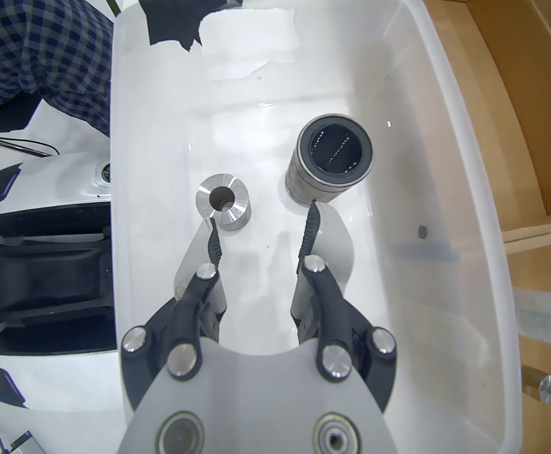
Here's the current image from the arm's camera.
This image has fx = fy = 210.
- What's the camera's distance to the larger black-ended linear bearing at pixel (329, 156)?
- I'd estimate 16 centimetres.
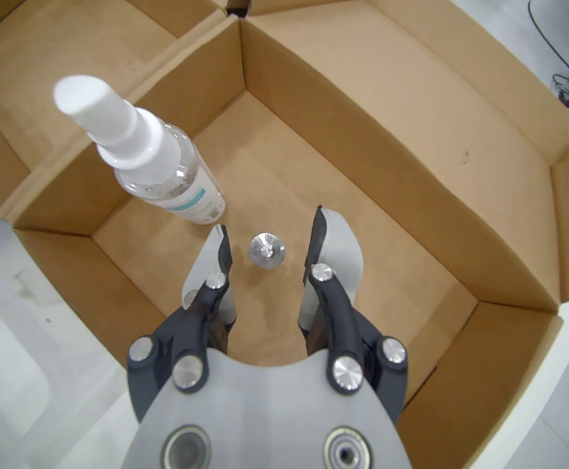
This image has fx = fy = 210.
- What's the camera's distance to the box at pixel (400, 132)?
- I'd estimate 14 centimetres.
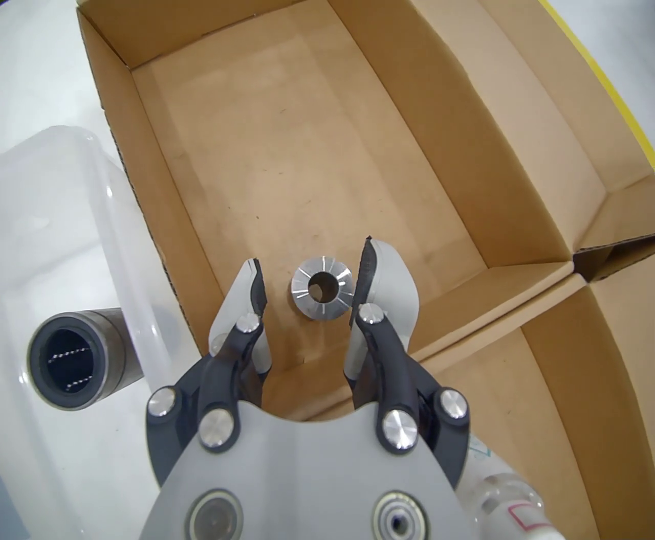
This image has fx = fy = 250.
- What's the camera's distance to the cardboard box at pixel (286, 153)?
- I'd estimate 20 centimetres.
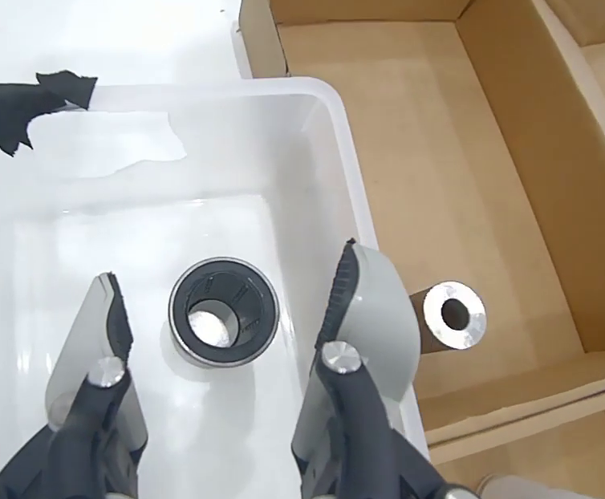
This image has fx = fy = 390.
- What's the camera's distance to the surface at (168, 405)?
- I'd estimate 21 centimetres.
